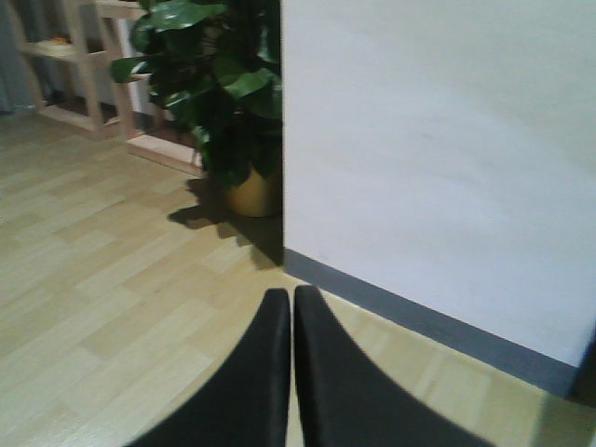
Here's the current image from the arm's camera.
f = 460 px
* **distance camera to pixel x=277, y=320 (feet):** 0.3
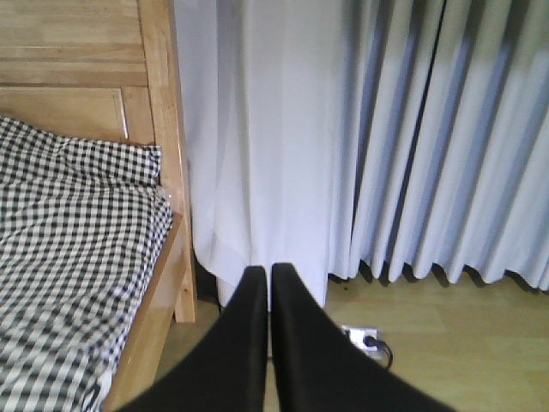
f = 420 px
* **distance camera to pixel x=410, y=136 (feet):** 4.0
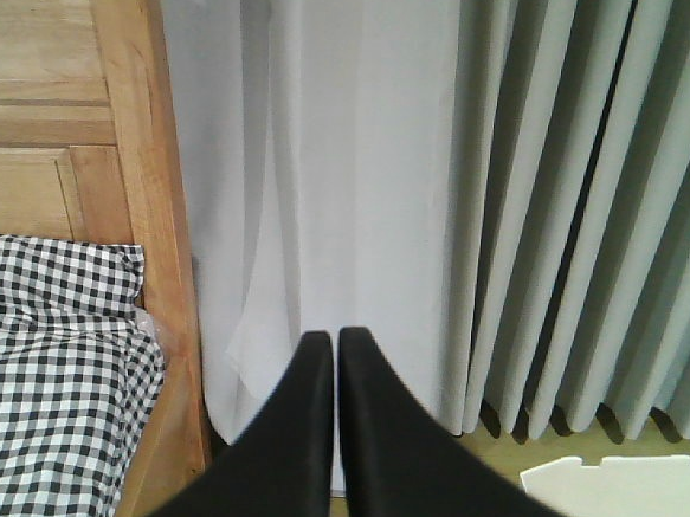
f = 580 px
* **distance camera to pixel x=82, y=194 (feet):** 2.6
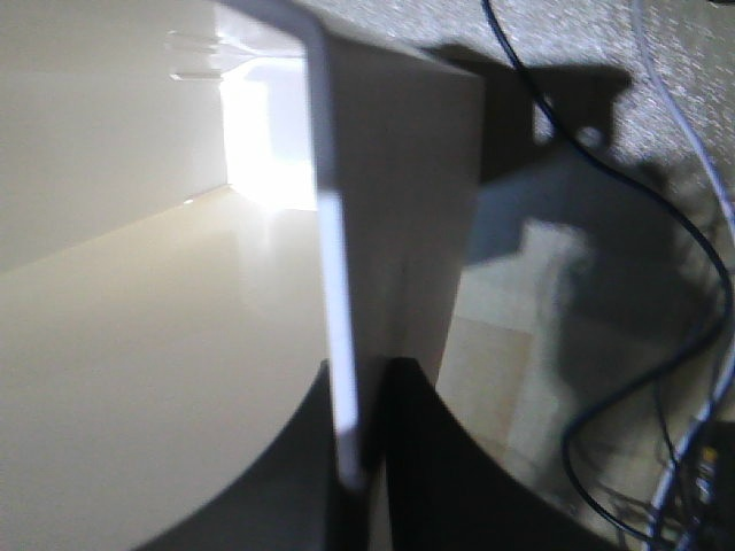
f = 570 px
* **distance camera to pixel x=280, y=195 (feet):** 2.0
